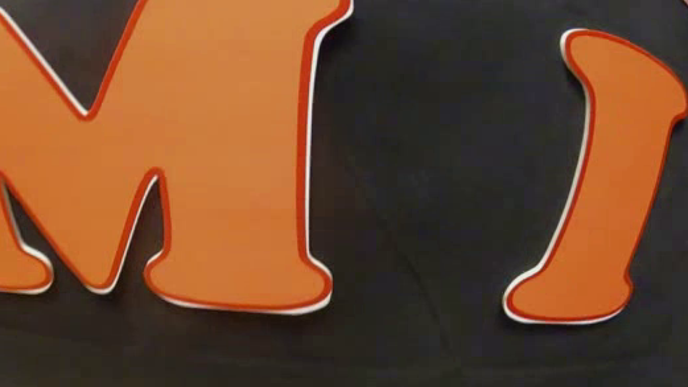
What's the distance to the spot at pixel (69, 299) from the camera position? Round it.
11 inches.

What's the distance to the spot at pixel (332, 381) from the camera position? Round it.
13 inches.

What's the distance to the spot at pixel (75, 215) from the camera position? Round it.
10 inches.

What's the distance to the spot at pixel (332, 304) from the camera position? Round it.
12 inches.

What's the distance to the spot at pixel (358, 354) from the camera position? Round it.
13 inches.

What's the distance to the spot at pixel (447, 383) from the camera position? Round it.
14 inches.

